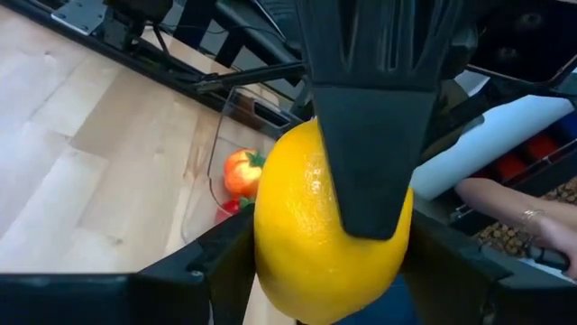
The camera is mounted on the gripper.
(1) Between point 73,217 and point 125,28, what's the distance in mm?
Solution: About 312 mm apart.
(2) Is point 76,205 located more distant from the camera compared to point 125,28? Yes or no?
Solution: No.
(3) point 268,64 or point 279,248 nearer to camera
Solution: Point 279,248 is closest.
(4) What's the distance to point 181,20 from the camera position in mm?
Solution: Somewhere near 755 mm.
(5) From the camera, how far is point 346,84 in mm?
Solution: I'd estimate 63 mm.
